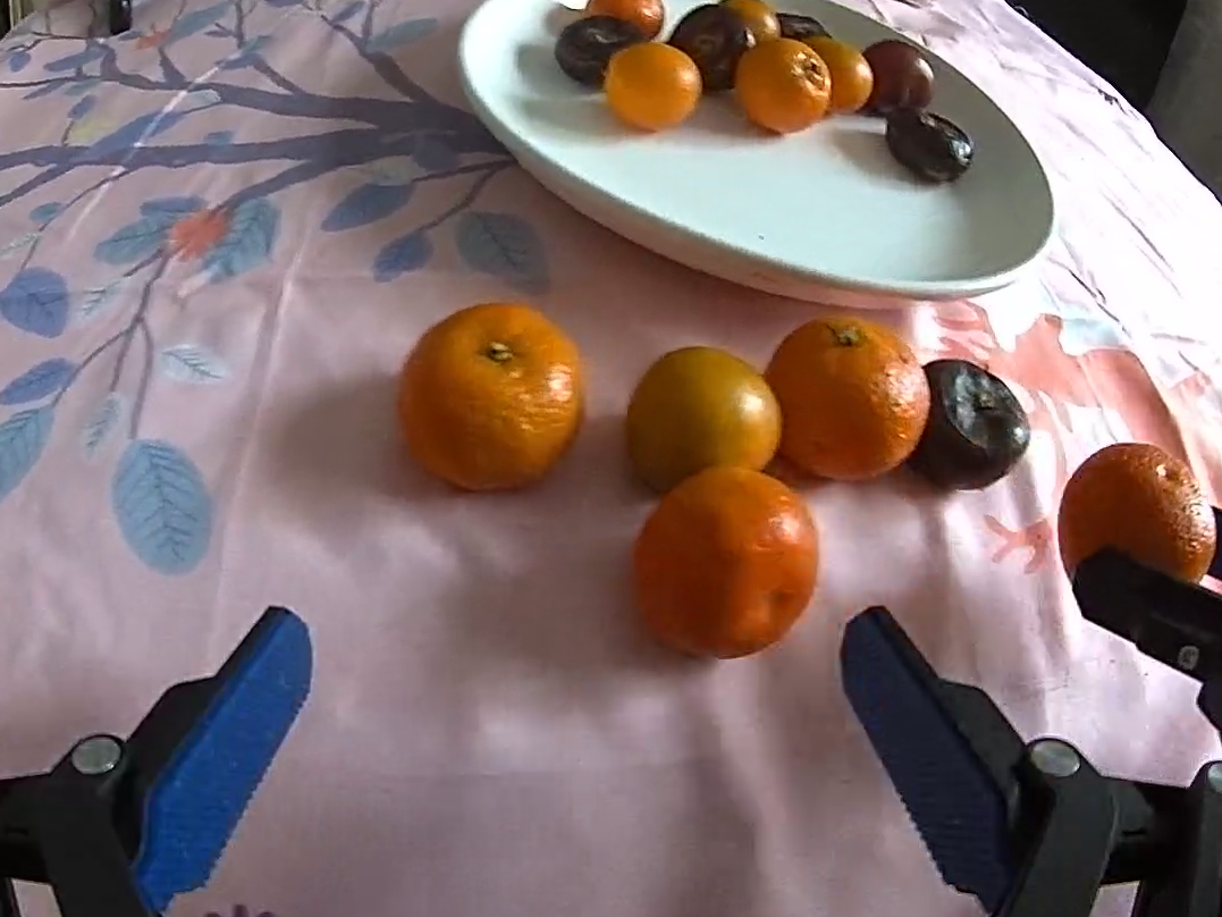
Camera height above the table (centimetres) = 14.9
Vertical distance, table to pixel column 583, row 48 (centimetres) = 2.5
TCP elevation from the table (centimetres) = 2.3
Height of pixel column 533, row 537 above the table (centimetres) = 0.0
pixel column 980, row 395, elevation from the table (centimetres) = 1.8
